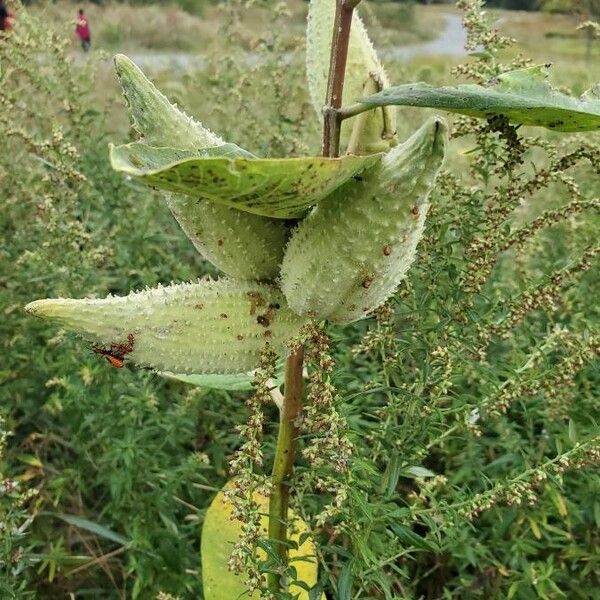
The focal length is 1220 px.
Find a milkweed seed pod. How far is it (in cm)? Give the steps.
Position in the image: (183, 324)
Edge pixels: (25, 308), (299, 328)
Size in the image = √((299 - 25)² + (328 - 308)²) = 275 px
True size ≈ 10.0 cm
Depth = focal length × true size / size in the image = 1220 × 10.0 / 275 = 44.4 cm
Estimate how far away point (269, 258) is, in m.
0.457
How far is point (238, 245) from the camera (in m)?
0.451
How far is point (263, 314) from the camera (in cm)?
45.3
